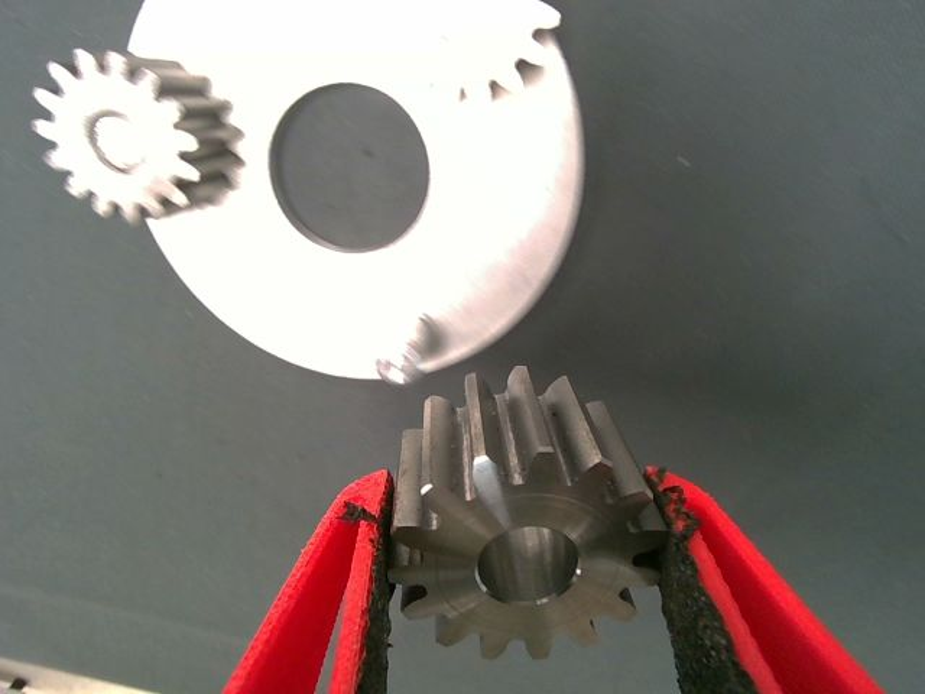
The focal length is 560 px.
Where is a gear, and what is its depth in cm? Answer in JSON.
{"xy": [528, 524], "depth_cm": 8.0}
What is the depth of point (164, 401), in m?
0.218
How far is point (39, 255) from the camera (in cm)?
19.6
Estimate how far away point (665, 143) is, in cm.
16.7
